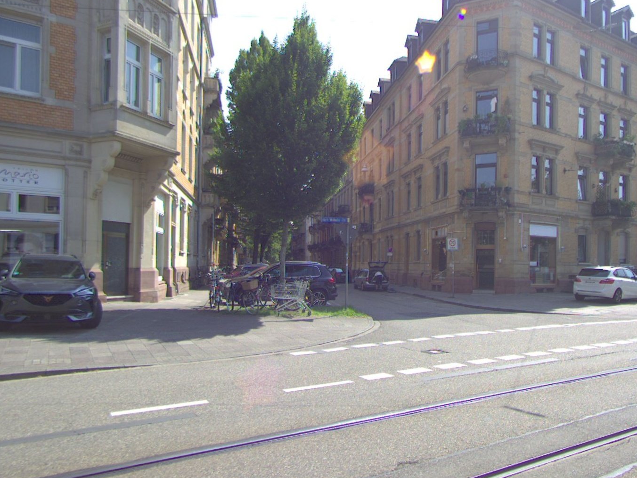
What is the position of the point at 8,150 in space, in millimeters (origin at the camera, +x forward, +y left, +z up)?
(13669, 8824, 2403)

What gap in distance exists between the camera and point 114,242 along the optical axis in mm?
16092

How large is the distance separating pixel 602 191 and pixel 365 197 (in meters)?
23.0

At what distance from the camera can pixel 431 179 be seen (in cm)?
2950

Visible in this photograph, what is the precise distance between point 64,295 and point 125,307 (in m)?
3.58

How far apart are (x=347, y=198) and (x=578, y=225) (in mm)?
31433

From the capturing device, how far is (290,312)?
41.8ft

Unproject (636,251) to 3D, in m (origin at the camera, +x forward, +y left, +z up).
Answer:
(30.93, -21.74, -0.77)

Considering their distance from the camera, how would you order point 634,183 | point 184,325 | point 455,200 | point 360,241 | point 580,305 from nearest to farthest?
1. point 184,325
2. point 580,305
3. point 455,200
4. point 634,183
5. point 360,241

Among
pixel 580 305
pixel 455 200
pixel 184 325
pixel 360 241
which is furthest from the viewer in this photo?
pixel 360 241

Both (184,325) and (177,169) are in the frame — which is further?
(177,169)

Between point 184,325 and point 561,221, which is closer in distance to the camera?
point 184,325

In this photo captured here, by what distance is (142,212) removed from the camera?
16.7m

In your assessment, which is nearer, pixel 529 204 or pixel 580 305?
pixel 580 305

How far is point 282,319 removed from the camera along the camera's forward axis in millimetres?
11550

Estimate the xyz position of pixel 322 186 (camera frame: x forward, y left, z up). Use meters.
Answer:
(14.28, -0.11, 1.54)

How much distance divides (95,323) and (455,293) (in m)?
17.2

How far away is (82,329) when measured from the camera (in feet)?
29.6

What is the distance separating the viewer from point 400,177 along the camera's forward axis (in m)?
36.3

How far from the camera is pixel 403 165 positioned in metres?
35.7

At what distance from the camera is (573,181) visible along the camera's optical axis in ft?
90.4

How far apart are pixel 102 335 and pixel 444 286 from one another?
21.3 metres

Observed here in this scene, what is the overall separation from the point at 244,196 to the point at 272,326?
5735 millimetres
